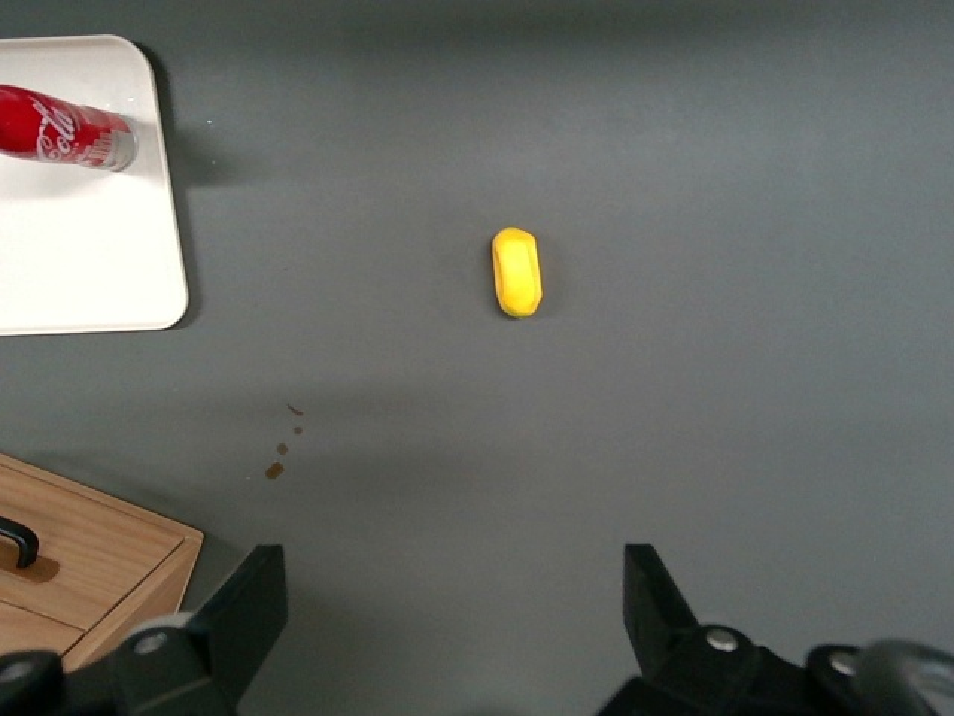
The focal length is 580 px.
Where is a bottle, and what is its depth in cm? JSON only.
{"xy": [64, 130], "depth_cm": 44.8}
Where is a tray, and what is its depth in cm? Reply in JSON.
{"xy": [75, 254], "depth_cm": 55.9}
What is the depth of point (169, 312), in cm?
57.0
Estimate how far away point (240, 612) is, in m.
0.115
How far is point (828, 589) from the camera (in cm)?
63.7
